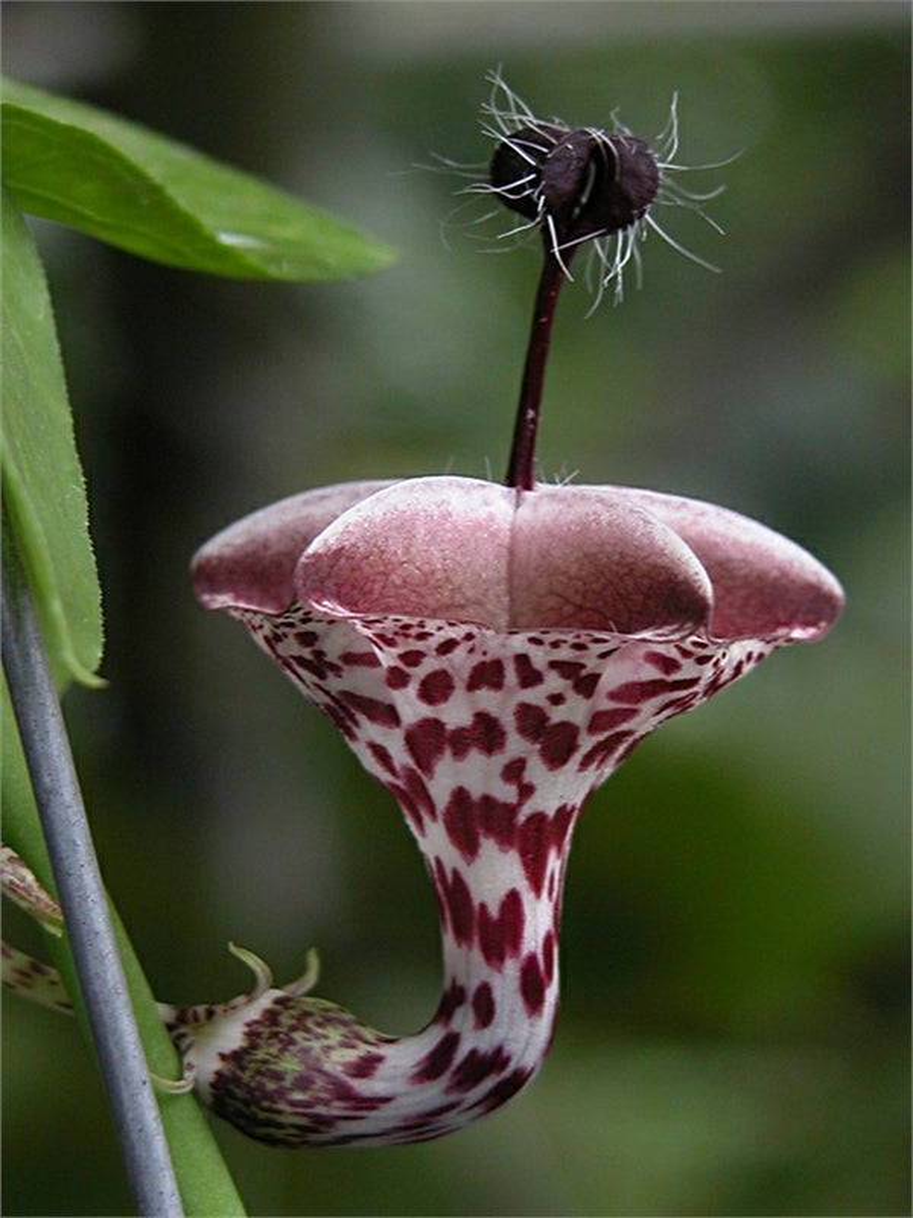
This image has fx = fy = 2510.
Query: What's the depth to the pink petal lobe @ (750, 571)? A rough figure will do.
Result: Approximately 11 centimetres.
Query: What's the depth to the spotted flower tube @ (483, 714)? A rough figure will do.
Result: Approximately 10 centimetres.
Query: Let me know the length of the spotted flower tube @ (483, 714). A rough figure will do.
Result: Roughly 4 centimetres.
